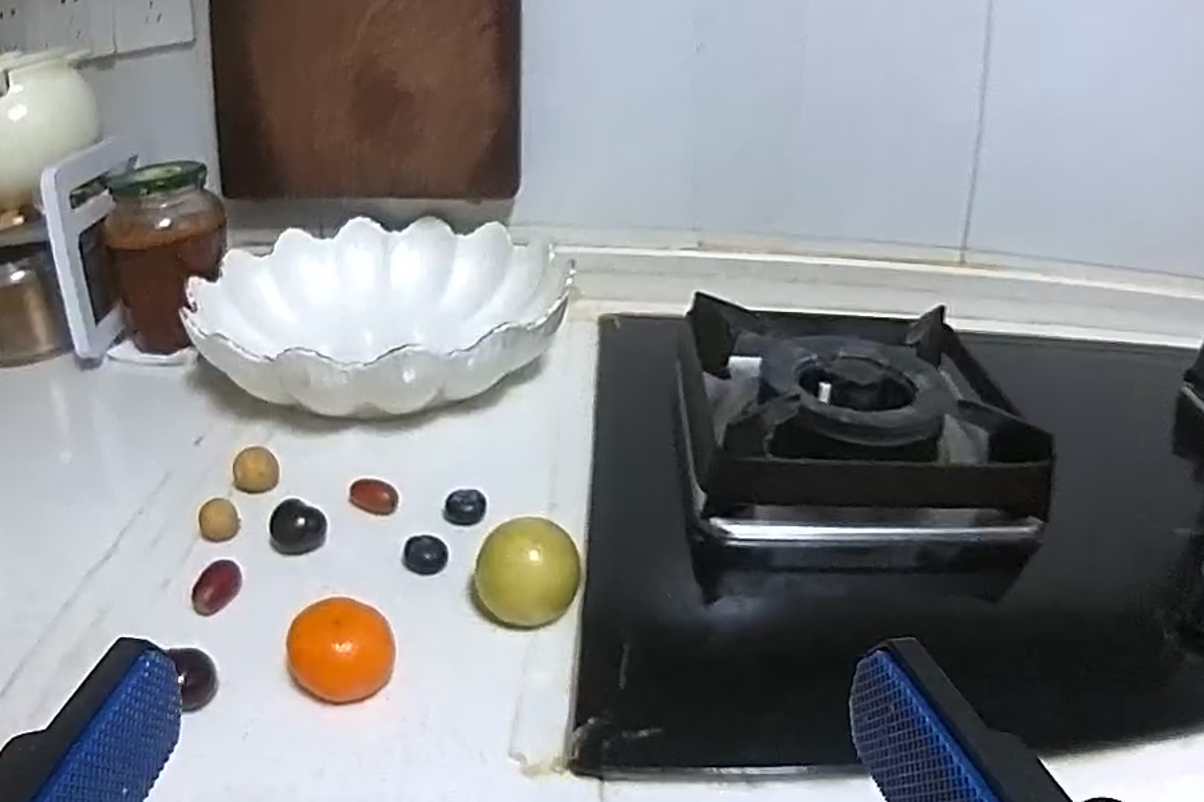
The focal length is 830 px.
Pushing the empty scalloped bowl at (378, 322) to the green fruit at (528, 572) moves it, in depth from the camera, closer
Vertical direction in the photo, the empty scalloped bowl at (378, 322) to the green fruit at (528, 572): down.
